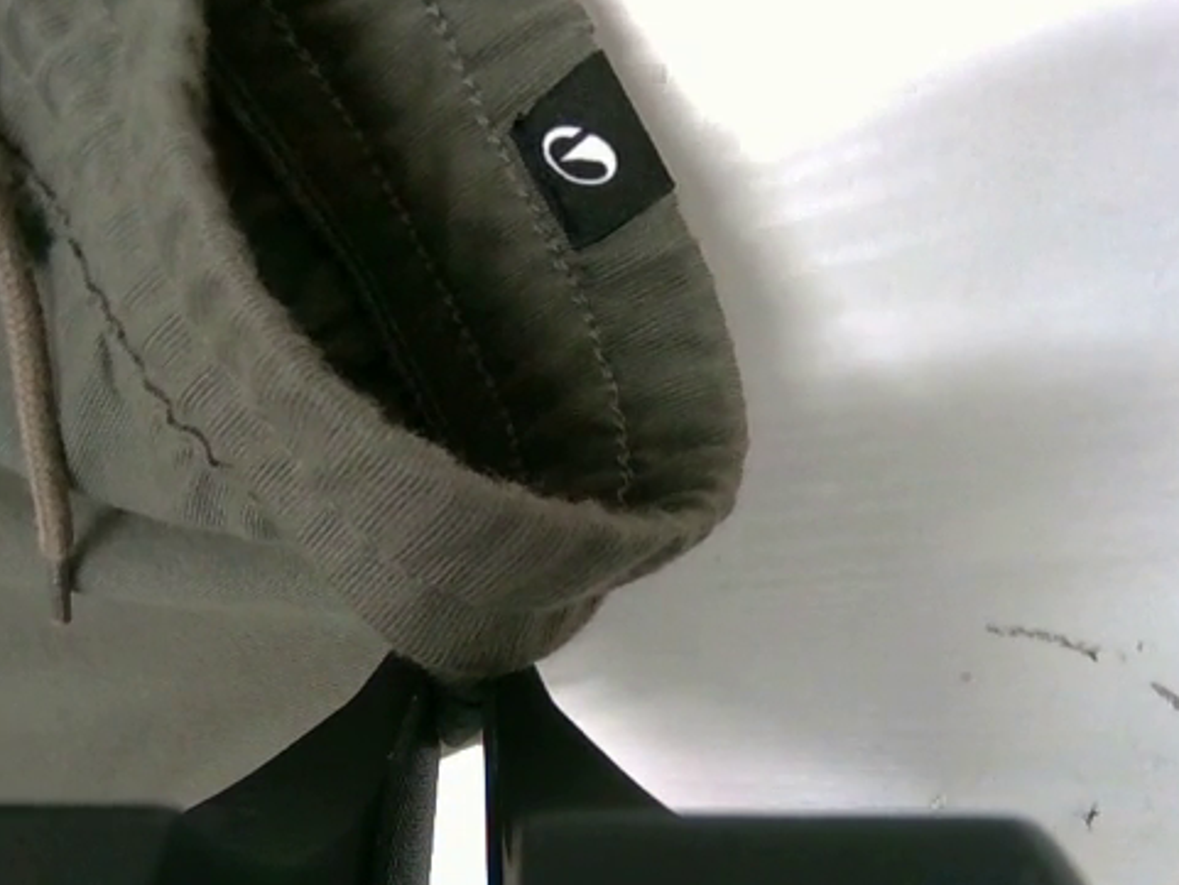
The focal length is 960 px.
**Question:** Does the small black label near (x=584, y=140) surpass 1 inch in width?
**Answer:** no

